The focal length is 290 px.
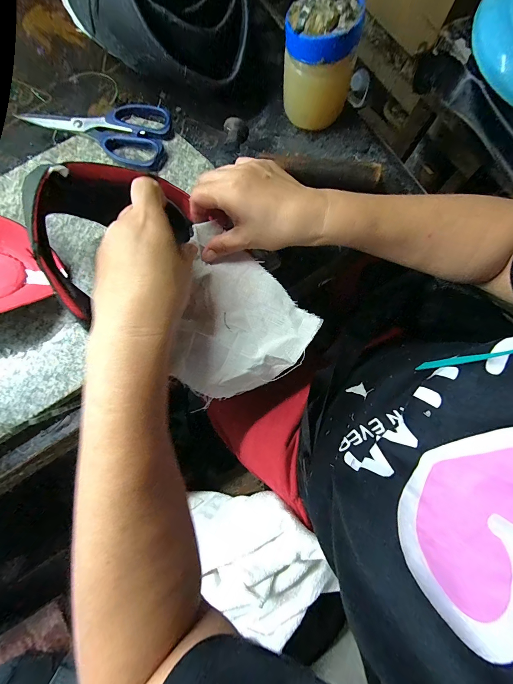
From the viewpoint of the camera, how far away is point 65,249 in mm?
323

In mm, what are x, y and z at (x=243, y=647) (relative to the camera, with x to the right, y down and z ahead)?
(-8, 168, 160)

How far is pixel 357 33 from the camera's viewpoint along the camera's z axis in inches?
10.44

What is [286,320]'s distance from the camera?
273mm

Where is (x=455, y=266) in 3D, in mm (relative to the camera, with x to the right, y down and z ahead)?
(191, -73, 275)

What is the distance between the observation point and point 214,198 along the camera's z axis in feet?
0.820

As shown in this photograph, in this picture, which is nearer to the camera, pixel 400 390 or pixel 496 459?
pixel 496 459

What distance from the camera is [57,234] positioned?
326 millimetres

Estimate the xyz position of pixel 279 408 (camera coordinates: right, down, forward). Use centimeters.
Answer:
(3.5, 10.3, 44.6)

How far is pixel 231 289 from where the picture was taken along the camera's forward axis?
0.952 feet

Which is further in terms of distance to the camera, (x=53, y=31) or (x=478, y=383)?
(x=53, y=31)

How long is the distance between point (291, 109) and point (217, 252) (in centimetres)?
21.0

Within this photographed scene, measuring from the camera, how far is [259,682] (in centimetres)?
14.2

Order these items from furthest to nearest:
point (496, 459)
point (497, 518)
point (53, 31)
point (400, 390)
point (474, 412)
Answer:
point (53, 31) → point (400, 390) → point (474, 412) → point (496, 459) → point (497, 518)

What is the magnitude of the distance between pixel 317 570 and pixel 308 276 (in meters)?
0.428

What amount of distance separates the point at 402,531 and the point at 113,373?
0.201 metres

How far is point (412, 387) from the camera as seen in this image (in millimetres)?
277

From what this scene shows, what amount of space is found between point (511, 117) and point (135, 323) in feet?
2.173

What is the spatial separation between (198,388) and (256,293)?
0.114 meters

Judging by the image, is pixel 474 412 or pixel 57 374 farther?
pixel 57 374

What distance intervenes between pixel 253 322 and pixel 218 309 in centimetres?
3.8

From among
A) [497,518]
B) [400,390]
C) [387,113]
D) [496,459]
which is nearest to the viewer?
[497,518]

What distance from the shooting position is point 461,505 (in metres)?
0.178
